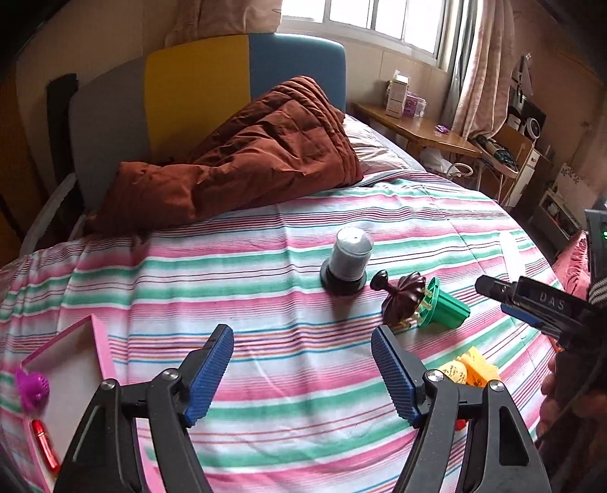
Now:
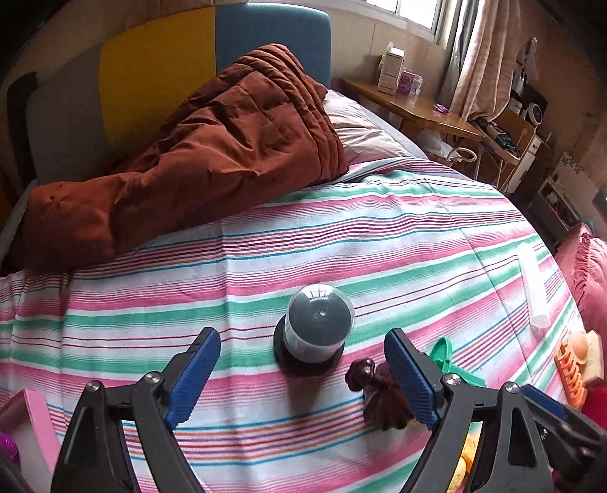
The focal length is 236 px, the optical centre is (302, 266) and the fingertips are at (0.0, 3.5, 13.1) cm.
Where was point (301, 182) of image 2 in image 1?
[331, 184]
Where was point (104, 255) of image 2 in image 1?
[187, 219]
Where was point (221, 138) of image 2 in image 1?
[276, 148]
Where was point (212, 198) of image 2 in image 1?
[272, 188]
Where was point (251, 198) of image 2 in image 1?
[298, 191]
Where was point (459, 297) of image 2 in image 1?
[446, 261]
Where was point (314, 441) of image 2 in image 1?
[351, 339]
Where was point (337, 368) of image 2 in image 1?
[363, 292]
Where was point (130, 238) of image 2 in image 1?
[207, 210]
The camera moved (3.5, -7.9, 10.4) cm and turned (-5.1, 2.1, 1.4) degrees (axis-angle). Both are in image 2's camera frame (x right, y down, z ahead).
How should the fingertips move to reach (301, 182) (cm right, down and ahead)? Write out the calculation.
Same point in image 1: (331, 184)
Lens distortion: too large to triangulate
Estimated depth ≈ 28.7 cm
Right of the camera ≈ -0.2 cm
Down from the camera ≈ -10.6 cm
From the fingertips = (right, down, depth) − fingertips = (-0.2, -10.6, 28.7) − (0.0, 3.5, 13.1) = (-0.2, -14.1, 15.6) cm
Would the fingertips close on that exact spot? no
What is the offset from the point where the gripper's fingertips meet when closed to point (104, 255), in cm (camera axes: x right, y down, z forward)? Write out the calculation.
Same point in image 1: (187, 219)
Lens distortion: too large to triangulate
Estimated depth ≈ 19.6 cm
Right of the camera ≈ -22.4 cm
Down from the camera ≈ -1.2 cm
From the fingertips = (right, down, depth) − fingertips = (-22.4, -1.2, 19.6) − (0.0, 3.5, 13.1) = (-22.4, -4.7, 6.5) cm
Would the fingertips close on that exact spot? no
